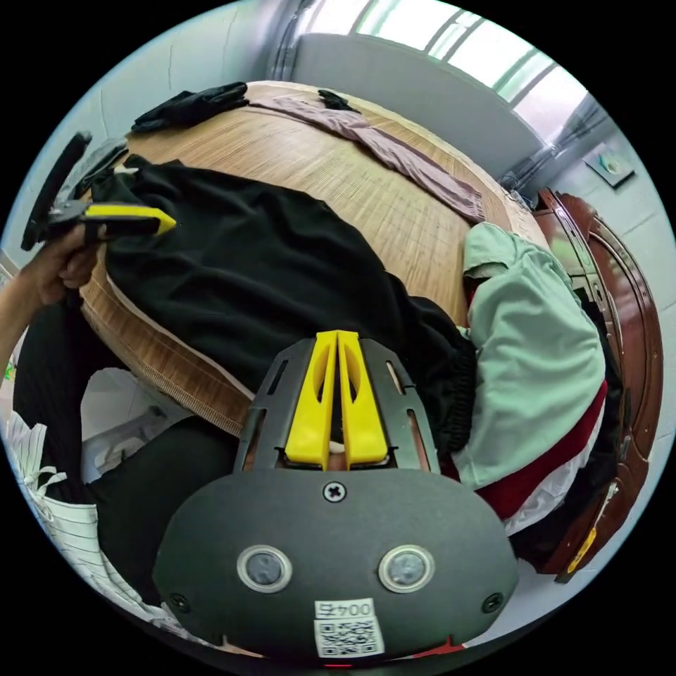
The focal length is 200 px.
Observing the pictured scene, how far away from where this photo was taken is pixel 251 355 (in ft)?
0.762

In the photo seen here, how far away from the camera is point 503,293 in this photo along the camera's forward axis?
244 millimetres

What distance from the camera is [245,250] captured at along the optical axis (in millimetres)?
271

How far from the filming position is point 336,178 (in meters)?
0.387

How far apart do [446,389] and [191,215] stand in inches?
20.63

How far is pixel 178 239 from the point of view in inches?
9.50

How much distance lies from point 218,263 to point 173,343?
0.138 meters

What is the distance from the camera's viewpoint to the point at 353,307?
11.56 inches

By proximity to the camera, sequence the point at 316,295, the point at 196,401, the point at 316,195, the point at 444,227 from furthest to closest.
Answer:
the point at 444,227 → the point at 316,195 → the point at 316,295 → the point at 196,401

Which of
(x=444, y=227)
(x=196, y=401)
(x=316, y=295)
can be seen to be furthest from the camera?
(x=444, y=227)

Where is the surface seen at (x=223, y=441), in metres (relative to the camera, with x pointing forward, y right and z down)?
(0.222, -0.157, 0.136)

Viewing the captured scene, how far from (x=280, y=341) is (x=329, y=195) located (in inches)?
13.71

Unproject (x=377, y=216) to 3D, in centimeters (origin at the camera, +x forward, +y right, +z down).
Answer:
(38.8, 9.0, -28.5)

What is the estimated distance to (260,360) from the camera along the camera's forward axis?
0.235m

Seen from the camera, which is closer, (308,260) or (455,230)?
(308,260)

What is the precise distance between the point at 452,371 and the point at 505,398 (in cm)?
9.1

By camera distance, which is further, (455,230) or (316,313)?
(455,230)

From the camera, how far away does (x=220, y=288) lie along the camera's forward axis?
0.793 feet

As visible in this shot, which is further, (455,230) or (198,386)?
(455,230)

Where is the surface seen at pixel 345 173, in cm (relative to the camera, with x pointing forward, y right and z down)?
(40.2, 1.9, -44.0)

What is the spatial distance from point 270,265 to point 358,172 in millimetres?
403

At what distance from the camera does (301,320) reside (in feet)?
0.871

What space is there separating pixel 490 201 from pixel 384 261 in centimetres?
104.4
